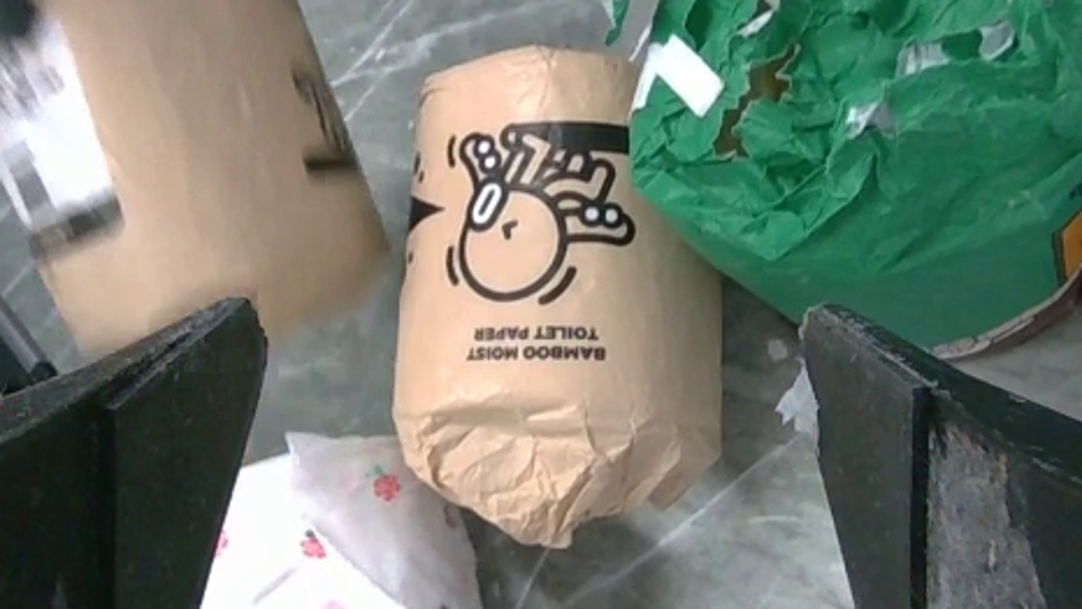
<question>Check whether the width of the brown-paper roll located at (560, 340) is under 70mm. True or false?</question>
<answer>false</answer>
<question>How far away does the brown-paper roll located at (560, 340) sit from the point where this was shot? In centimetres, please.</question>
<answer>25.5cm</answer>
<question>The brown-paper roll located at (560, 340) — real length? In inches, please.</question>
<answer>5.8in</answer>
